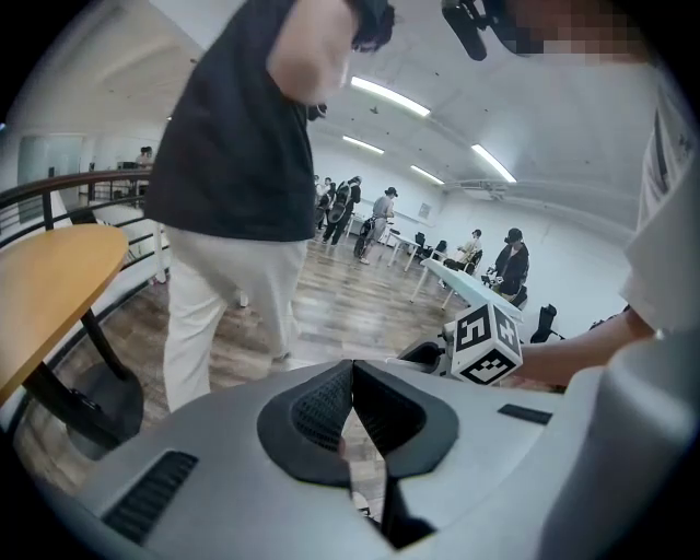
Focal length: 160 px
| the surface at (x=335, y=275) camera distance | 253 centimetres |
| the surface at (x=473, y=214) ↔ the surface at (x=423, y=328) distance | 473 centimetres |
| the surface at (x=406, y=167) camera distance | 503 centimetres |
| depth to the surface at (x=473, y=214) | 444 centimetres |
